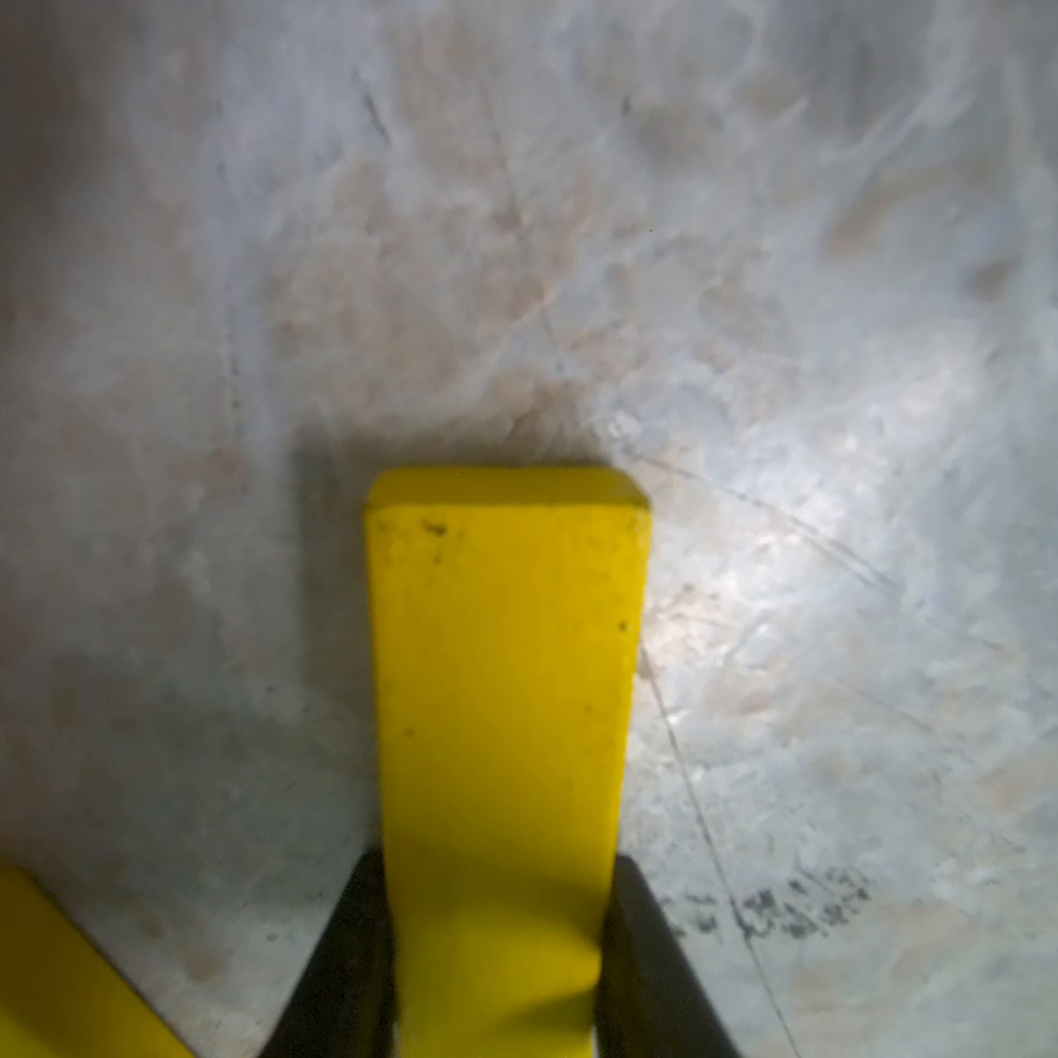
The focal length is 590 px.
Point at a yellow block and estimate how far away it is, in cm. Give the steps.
Pixel: (490, 905)
Opposite edges: (380, 763), (622, 763)
Apparent size = 622 - 380 = 242 px
True size: about 2.8 cm
Distance = focal length * true size / apparent size = 590 * 2.8 / 242 = 6.8 cm
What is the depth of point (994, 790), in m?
0.094
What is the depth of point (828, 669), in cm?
8.6
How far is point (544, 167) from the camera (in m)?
0.063
